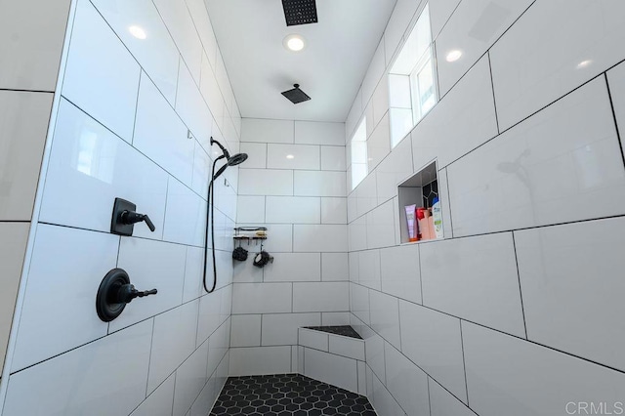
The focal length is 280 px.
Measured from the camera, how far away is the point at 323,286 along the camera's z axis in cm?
245

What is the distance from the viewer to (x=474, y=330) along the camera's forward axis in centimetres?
85

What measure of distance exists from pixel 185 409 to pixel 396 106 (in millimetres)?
1886

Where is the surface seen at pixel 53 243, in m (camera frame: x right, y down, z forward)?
(-0.52, 0.07, 0.56)

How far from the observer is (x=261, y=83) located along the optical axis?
85.9 inches

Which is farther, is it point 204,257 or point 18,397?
point 204,257

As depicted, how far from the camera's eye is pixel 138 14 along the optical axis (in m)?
0.86

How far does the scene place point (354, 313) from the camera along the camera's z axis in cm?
230

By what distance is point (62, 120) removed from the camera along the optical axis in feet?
1.90

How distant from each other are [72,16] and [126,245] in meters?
0.57

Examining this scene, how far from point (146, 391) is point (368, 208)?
1.52 meters

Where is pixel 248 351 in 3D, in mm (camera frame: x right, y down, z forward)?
(-523, 1170, 2295)

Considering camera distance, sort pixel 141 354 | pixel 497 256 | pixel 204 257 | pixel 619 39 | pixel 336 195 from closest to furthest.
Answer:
1. pixel 619 39
2. pixel 497 256
3. pixel 141 354
4. pixel 204 257
5. pixel 336 195

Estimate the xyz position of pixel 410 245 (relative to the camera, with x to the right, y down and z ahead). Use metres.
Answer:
(0.46, 0.18, 1.32)

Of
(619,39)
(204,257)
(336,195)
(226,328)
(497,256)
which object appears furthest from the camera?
(336,195)

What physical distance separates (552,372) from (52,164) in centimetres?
112

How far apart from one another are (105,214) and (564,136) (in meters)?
1.09

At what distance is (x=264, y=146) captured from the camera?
8.58 ft

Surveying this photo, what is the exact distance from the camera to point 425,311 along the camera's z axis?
1.16 metres

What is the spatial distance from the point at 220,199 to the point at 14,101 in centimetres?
140

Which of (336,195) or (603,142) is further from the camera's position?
(336,195)

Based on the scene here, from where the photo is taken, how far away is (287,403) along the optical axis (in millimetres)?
1826
